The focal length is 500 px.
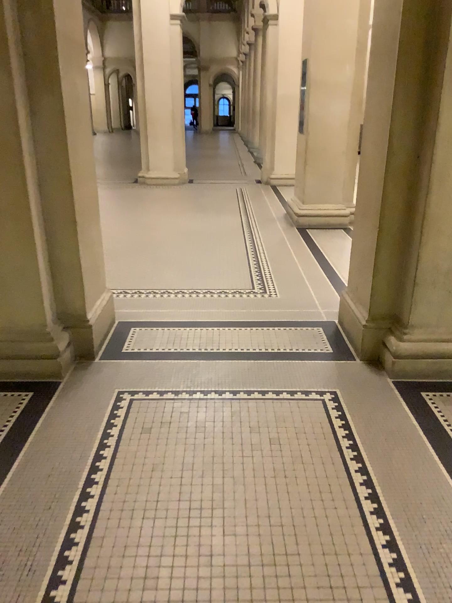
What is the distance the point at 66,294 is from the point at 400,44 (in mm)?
2321

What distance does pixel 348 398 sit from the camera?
2711mm

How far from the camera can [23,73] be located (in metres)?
2.54

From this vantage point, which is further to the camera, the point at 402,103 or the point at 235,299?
the point at 235,299

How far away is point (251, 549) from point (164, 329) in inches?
76.8

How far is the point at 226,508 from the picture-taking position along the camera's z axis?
196 cm

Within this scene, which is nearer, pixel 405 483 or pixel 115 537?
pixel 115 537

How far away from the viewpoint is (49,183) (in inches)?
109

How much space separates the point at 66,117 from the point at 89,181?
0.49 m

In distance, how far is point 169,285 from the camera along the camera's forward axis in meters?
4.43

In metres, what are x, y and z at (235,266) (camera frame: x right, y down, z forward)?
(0.10, -0.28, 4.87)

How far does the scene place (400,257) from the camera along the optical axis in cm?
287

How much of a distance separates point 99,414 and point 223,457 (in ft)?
2.33

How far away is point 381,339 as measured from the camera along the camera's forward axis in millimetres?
3043

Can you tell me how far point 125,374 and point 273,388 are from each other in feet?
2.86

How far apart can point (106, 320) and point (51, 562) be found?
2.02 metres

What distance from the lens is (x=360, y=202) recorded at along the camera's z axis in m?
3.03

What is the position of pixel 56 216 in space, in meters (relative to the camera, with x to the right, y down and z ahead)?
(-0.97, -0.45, 2.86)

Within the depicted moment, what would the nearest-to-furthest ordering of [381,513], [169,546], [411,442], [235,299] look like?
1. [169,546]
2. [381,513]
3. [411,442]
4. [235,299]

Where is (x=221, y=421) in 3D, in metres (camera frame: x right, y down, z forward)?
(-0.02, 0.64, 2.51)

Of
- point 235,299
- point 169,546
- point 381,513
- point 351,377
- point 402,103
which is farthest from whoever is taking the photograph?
point 235,299

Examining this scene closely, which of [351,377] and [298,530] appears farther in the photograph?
[351,377]

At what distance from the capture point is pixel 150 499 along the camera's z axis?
6.57 feet
